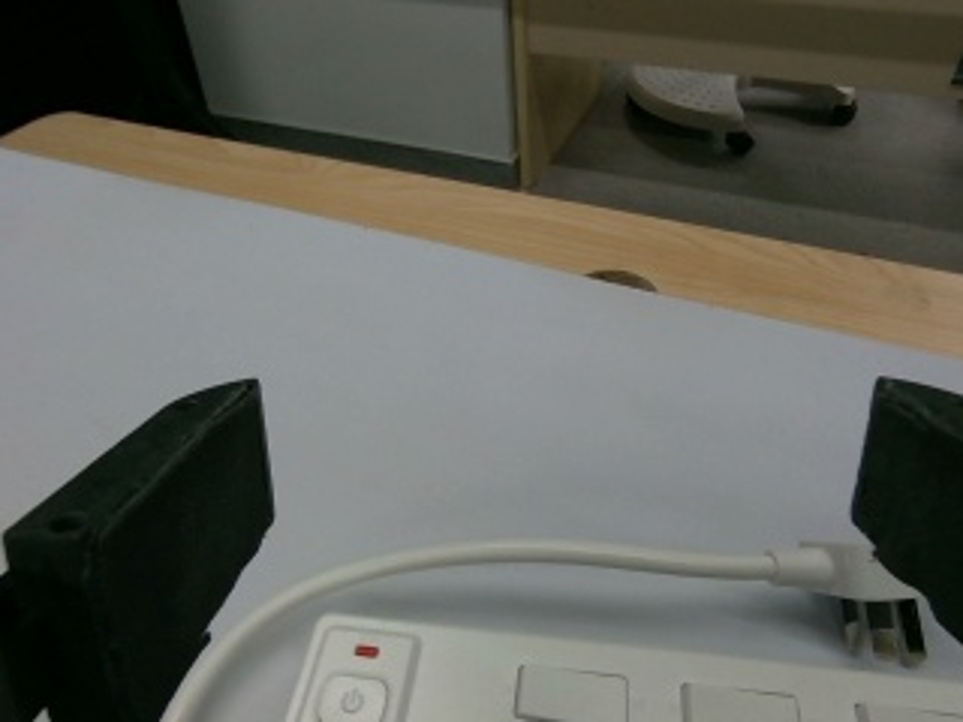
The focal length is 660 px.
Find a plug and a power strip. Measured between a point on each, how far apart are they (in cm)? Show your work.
Plug: at (835, 570), depth ≈ 19.3 cm
Power strip: at (386, 669), depth ≈ 18.2 cm
Difference in the image plane ≈ 13.3 cm
Depth difference = 19.3 - 18.2 = 1.1 cm
Total distance = sqrt(difference in the image plane^2 + depth difference^2) = sqrt(13.3^2 + 1.1^2) = 13.3 cm
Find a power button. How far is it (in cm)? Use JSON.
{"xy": [347, 693], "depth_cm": 17.8}
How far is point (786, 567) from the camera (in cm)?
19.6
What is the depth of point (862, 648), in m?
0.20
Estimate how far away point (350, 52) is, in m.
1.51
